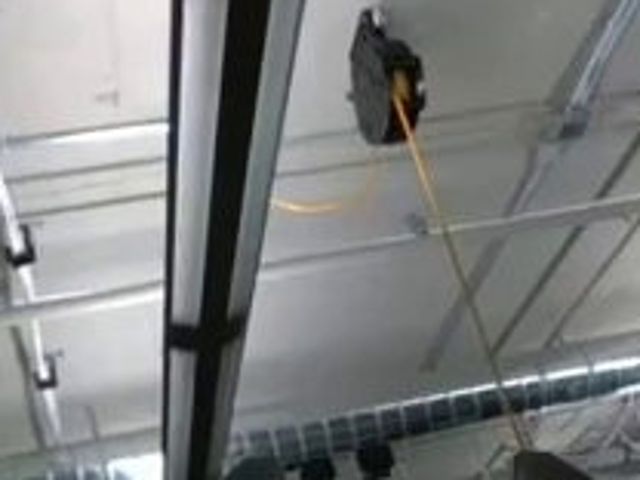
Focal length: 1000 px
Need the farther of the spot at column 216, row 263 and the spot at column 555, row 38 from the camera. The spot at column 555, row 38.
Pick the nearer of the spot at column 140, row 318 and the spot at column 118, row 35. The spot at column 118, row 35.
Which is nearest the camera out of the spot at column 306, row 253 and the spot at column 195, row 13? The spot at column 195, row 13.
